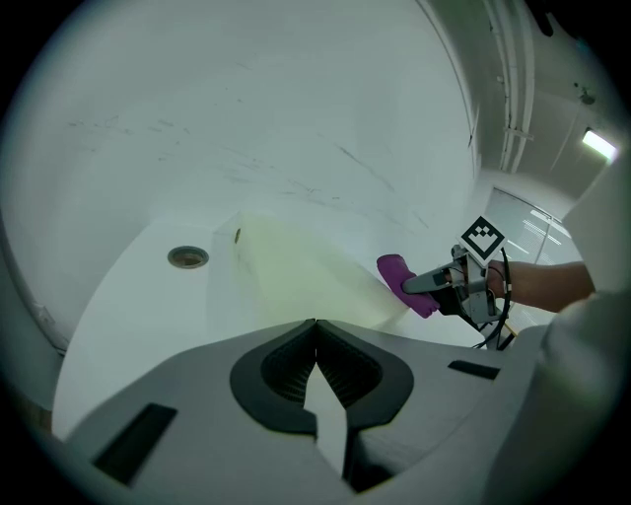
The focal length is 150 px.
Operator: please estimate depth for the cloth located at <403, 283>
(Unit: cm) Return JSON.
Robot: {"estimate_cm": 25.1}
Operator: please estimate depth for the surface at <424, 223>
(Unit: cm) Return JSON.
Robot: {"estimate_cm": 91.2}
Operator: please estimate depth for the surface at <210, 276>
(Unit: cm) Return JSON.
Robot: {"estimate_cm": 19.9}
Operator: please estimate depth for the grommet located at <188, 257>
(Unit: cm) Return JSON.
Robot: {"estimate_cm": 20.9}
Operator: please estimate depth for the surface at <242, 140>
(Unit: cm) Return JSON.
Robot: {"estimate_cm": 24.6}
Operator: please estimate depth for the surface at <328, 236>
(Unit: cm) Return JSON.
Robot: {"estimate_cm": 49.8}
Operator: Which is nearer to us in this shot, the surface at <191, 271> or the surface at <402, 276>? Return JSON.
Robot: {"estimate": "surface at <191, 271>"}
